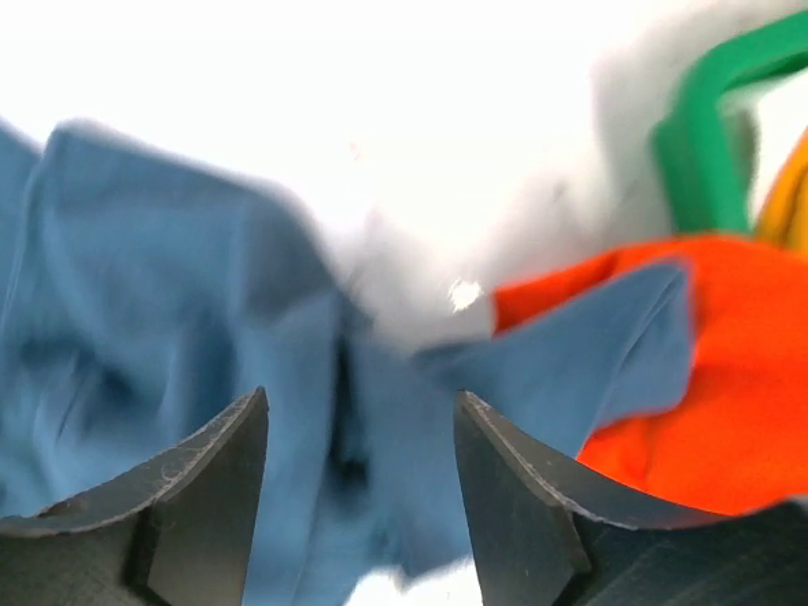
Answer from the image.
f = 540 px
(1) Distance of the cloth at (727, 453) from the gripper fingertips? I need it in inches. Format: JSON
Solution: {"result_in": 4.9}
